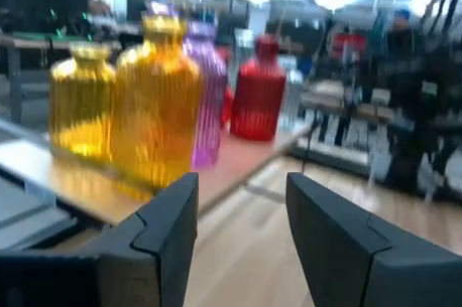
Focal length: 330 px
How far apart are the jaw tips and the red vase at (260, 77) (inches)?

about 11.1 inches

